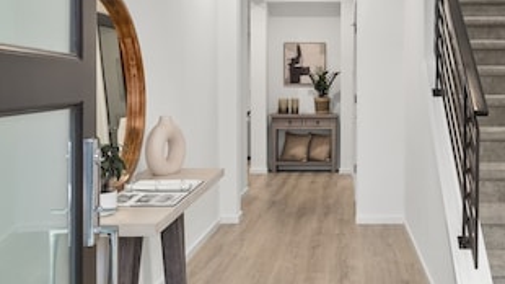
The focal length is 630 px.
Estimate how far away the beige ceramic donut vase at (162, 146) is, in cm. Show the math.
Opposite edges: (164, 115), (164, 176)
Real size ≈ 28.9 cm
Apparent size = 176 - 115 = 61 px
Depth = focal length × real size / apparent size = 630 × 28.9 / 61 = 298.5 cm
